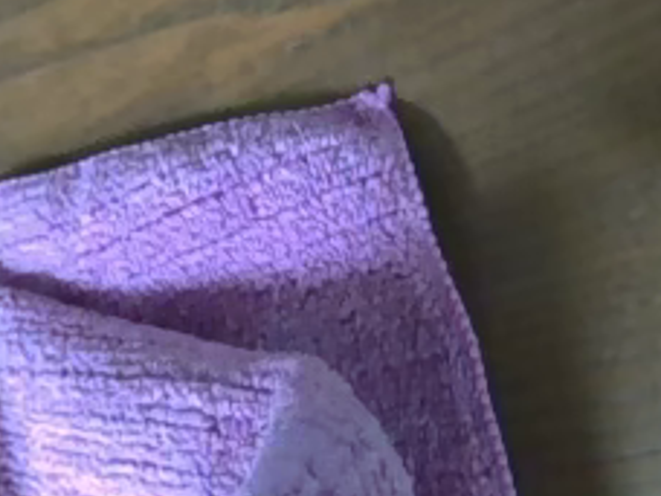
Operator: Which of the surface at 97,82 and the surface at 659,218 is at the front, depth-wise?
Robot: Between the surface at 97,82 and the surface at 659,218, the one closer to the camera is the surface at 659,218.
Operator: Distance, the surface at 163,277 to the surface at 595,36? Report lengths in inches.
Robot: The direct distance between the surface at 163,277 and the surface at 595,36 works out to 3.7 inches.
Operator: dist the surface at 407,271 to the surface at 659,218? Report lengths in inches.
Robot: The real-world distance between the surface at 407,271 and the surface at 659,218 is approximately 1.7 inches.
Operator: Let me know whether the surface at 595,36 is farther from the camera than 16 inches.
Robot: no
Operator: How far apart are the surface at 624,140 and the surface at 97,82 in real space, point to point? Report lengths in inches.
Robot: Going straight from the surface at 624,140 to the surface at 97,82 covers 4.4 inches.
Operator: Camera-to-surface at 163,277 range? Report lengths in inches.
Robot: From the lens, the surface at 163,277 is about 7.8 inches away.
